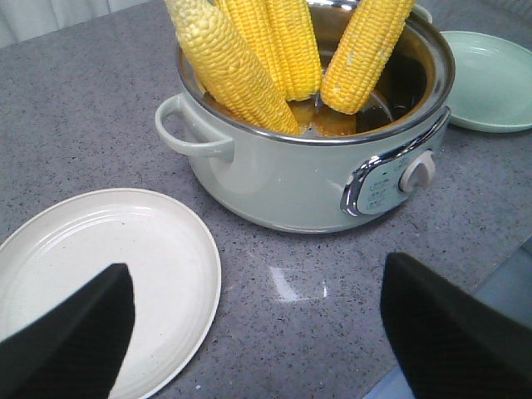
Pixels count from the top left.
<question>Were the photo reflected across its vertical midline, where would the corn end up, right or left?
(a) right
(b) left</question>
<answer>(b) left</answer>
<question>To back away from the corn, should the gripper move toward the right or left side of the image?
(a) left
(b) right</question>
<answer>(a) left</answer>
